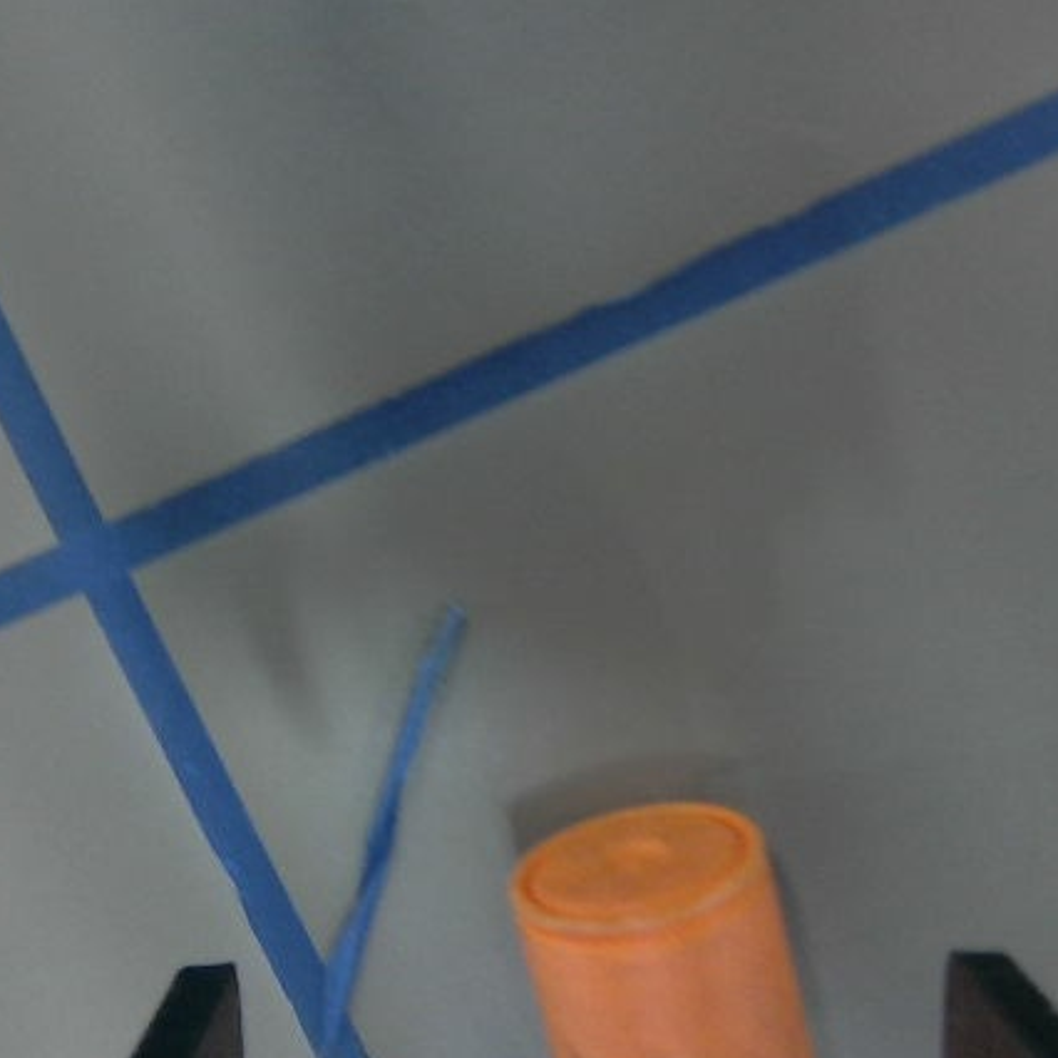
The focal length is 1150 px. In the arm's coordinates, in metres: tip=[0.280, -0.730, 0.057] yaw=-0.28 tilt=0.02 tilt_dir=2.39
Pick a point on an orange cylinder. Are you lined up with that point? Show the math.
Orange cylinder: at (674, 989)
Where the gripper would land: (573, 901)
Gap right in the picture ≈ 0.016 m
Gap up in the picture ≈ -0.012 m
Picture right, in the arm's axes = (cos(yaw), sin(yaw)) = (cos(-0.28), sin(-0.28)) = (0.961, -0.276)
Picture up, in the arm's axes = (-sin(yaw), cos(yaw)) = (0.276, 0.961)
Move = gap right · picture right + gap up · picture up = 0.016 · (0.961, -0.276) + (-0.012) · (0.276, 0.961) = (0.012, -0.016) m
New position = tip + move = (0.280, -0.730) + (0.012, -0.016) = (0.292, -0.746) m
Length of the move = √(0.012² + (-0.016)²) = 0.02000 m
Lined up (within 0.02 m)? 0.02000 ≥ 0.02, so no
